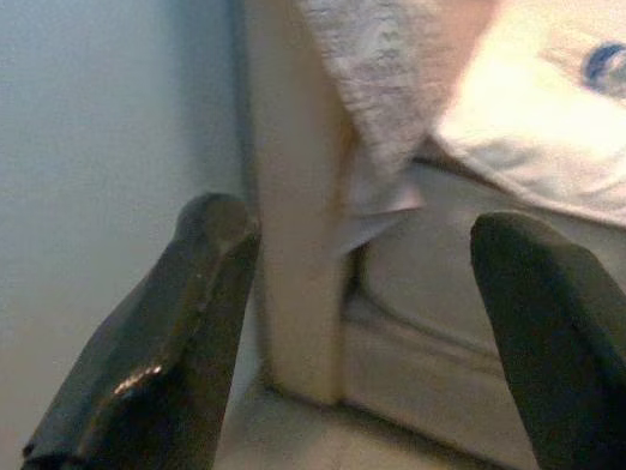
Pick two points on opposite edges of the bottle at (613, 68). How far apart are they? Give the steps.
Actual size ≈ 6.8 cm
Opposite edges: (602, 93), (625, 43)
Size in pixels = √((625 − 602)² + (93 − 43)²) = 55 px
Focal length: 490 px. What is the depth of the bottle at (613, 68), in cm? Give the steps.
Depth = focal length × actual size / size in pixels = 490 × 6.8 / 55 = 60.6 cm
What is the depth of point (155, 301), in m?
0.066
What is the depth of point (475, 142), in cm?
56.2
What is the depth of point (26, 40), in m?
0.350
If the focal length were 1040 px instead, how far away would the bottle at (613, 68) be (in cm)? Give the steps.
Depth = focal length × actual size / size in pixels = 1040 × 6.8 / 55 = 128.6 cm
